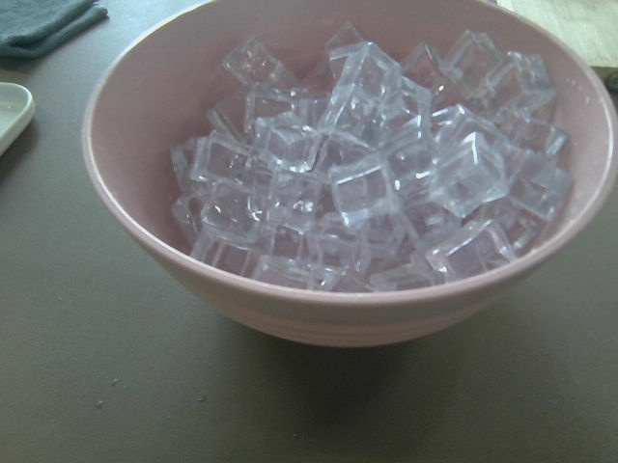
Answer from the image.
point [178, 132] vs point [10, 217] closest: Point [178, 132].
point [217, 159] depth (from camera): 20.5 centimeters.
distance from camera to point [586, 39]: 35.3 centimeters.
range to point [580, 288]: 23.1 centimeters.
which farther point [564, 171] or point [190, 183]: Point [190, 183].
